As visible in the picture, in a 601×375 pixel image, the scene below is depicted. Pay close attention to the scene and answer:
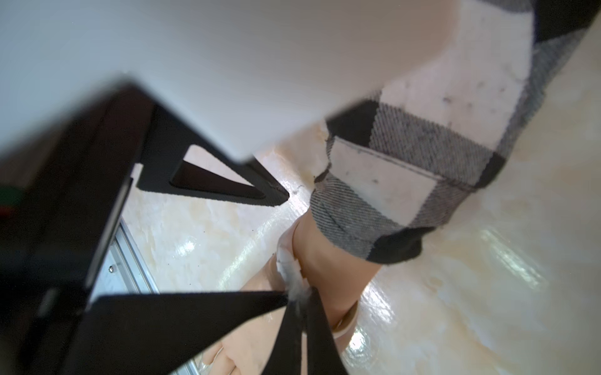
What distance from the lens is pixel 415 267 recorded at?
0.12 metres

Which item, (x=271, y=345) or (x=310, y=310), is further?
(x=271, y=345)

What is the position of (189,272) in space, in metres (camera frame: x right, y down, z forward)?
(-0.115, 0.086, 0.220)

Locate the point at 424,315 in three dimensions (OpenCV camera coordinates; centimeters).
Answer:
(7.1, 6.9, 11.9)

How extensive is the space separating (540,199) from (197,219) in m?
0.24

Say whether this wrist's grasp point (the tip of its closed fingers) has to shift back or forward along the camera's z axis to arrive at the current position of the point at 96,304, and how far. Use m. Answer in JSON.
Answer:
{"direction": "back", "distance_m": 0.047}

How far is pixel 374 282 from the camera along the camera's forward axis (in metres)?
0.13

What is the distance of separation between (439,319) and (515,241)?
53 mm

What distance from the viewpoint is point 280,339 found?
0.227 ft

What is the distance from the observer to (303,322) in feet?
0.26

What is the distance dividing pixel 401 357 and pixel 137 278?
0.32 m

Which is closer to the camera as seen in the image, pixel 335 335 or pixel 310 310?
pixel 310 310

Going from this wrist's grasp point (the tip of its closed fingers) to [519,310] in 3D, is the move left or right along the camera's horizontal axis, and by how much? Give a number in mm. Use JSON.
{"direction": "right", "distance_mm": 104}

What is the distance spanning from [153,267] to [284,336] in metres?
0.26

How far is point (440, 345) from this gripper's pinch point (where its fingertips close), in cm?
8.7

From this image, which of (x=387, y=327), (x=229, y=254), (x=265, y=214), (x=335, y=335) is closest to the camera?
(x=335, y=335)

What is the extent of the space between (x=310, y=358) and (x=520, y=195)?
11.3 cm

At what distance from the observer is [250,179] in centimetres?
10.6

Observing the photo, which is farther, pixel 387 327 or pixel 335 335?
pixel 387 327

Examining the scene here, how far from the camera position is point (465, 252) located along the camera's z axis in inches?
4.24

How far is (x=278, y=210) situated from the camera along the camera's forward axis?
0.523 ft

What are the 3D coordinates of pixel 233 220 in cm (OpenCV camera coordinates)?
(-5.7, 2.9, 18.3)

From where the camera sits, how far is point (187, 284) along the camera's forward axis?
224 mm

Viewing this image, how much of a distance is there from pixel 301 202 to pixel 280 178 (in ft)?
0.08

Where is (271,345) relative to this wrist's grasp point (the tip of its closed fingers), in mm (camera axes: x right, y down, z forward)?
(-18, 41, 34)

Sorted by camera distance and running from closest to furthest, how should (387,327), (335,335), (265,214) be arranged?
(335,335) → (387,327) → (265,214)

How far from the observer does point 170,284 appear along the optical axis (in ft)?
0.79
